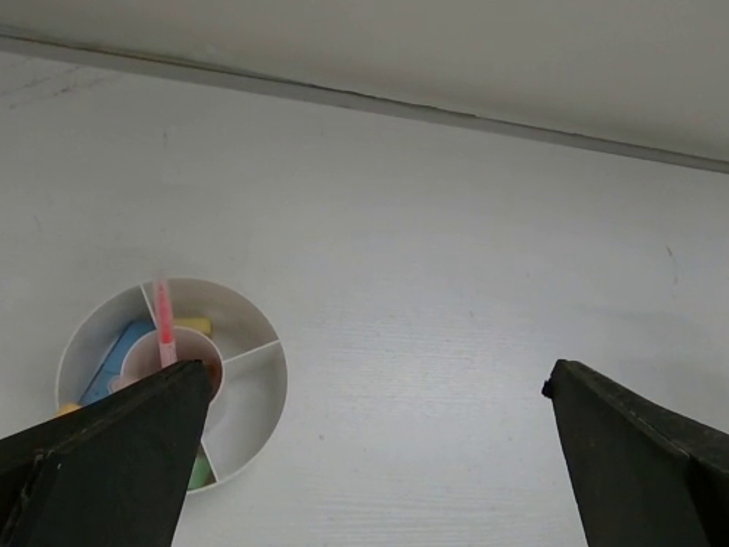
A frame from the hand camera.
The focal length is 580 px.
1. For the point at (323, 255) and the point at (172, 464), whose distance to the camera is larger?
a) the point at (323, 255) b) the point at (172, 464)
a
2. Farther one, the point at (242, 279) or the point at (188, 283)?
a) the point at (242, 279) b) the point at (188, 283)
a
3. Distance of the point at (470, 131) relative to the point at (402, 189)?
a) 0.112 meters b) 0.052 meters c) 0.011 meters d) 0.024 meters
a
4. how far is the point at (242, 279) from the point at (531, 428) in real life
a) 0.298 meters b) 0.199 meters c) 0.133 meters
a
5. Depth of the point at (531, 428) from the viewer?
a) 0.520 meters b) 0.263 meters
a
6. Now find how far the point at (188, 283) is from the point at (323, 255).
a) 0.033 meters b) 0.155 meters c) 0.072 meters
b
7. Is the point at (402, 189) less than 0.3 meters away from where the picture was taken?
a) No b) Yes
a
